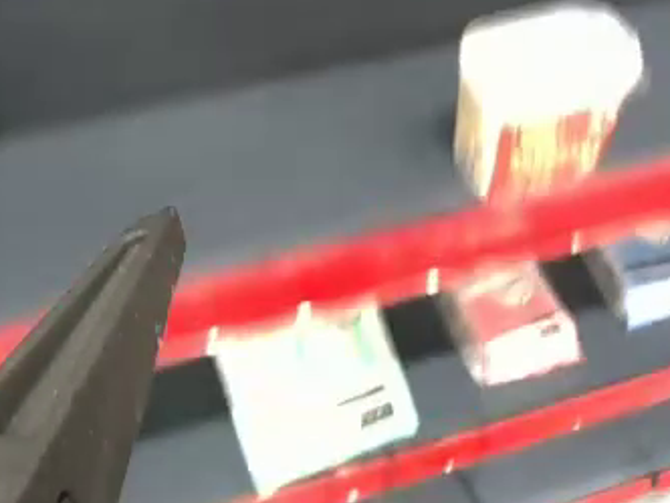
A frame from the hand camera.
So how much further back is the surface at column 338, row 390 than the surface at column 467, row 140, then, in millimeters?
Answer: 304 mm
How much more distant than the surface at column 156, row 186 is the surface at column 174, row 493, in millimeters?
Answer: 279 mm
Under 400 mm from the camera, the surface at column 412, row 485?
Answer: No
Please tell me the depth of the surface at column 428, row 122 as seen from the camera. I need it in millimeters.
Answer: 418 mm
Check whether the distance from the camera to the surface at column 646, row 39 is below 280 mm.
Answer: No
